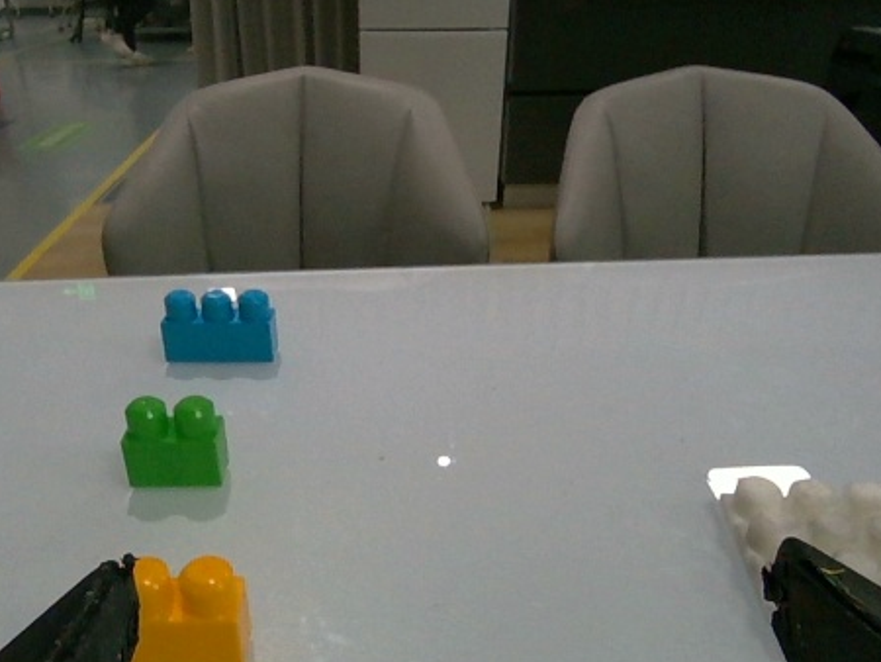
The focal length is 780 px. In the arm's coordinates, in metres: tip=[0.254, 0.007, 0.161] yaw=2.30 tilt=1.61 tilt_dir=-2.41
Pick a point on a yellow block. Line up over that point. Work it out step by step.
Yellow block: at (188, 612)
Spot straight below the gripper: below the picture
Error right in the picture ≈ -0.084 m
Error up in the picture ≈ 0.204 m
Picture right, in the arm's axes = (cos(yaw), sin(yaw)) = (cos(2.30), sin(2.30)) = (-0.666, 0.746)
Picture up, in the arm's axes = (-sin(yaw), cos(yaw)) = (-0.746, -0.666)
Move = error right · picture right + error up · picture up = -0.084 · (-0.666, 0.746) + 0.204 · (-0.746, -0.666) = (-0.096, -0.199) m
New position = tip + move = (0.254, 0.007) + (-0.096, -0.199) = (0.158, -0.192) m
Length of the move = √((-0.096)² + (-0.199)²) = 0.221 m
Lined up before the move (within 0.02 m)? 0.221 ≥ 0.02, so no
